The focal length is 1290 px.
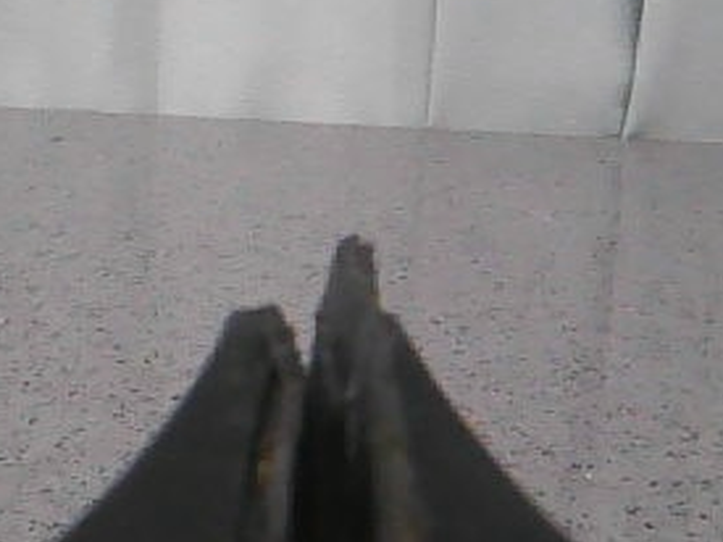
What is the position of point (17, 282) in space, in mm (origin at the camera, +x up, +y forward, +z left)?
(-4, 498, 133)

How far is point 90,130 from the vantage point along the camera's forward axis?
72.3 centimetres

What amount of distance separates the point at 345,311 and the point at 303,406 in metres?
0.010

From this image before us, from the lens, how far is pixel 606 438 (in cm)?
40.6

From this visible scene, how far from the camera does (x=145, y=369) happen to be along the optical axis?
432 mm

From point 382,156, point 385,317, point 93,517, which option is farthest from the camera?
point 382,156

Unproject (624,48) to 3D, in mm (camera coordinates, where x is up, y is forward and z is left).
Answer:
(128, 741, -152)

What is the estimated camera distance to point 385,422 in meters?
0.099

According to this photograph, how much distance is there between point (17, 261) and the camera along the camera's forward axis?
20.46 inches

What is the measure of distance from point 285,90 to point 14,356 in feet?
1.145

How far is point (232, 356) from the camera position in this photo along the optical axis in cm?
11.3

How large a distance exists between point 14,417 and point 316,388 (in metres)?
0.294

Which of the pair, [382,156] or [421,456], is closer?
[421,456]

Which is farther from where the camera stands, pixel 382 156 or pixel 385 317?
pixel 382 156

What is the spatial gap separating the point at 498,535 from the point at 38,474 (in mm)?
300

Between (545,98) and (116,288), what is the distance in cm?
34.2

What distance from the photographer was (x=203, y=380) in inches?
4.27

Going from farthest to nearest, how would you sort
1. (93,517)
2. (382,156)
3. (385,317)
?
(382,156), (385,317), (93,517)

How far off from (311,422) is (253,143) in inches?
23.71

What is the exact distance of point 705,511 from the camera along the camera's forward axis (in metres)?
0.369

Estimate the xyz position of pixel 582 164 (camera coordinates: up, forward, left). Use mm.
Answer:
(59, 710, -121)

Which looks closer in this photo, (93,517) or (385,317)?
(93,517)

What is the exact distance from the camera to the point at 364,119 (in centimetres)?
75.7
